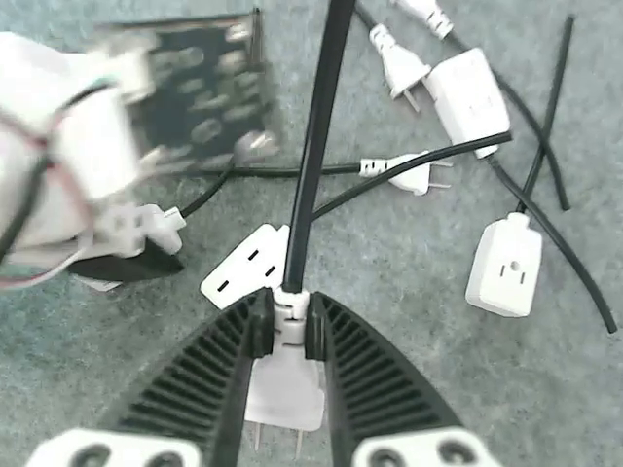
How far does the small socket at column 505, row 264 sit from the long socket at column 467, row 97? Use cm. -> 9.3 cm
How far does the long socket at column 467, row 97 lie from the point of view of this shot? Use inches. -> 9.5 in
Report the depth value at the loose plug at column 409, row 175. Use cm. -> 24.5 cm
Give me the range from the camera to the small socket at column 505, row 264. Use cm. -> 23.9 cm
